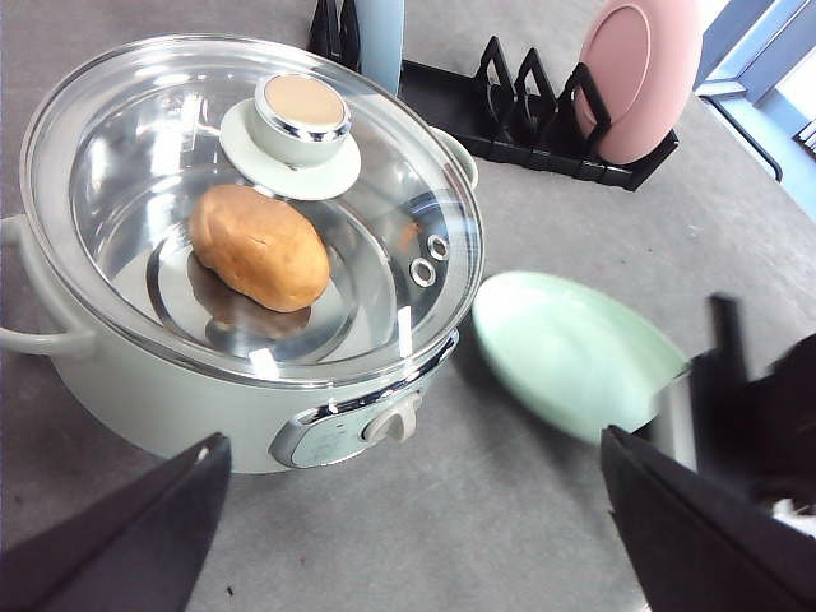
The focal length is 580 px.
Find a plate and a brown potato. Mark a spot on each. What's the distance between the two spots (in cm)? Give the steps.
Plate: pixel (579, 357), depth ≈ 53.2 cm
Brown potato: pixel (264, 249), depth ≈ 34.1 cm
Difference in the image plane ≈ 25.0 cm
Depth difference = 53.2 − 34.1 = 19.1 cm
Total distance = √(difference in the image plane² + depth difference²) = √(25.0² + 19.1²) = 31.5 cm
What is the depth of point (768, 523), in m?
0.086
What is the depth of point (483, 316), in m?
0.503
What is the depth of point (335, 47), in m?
0.536
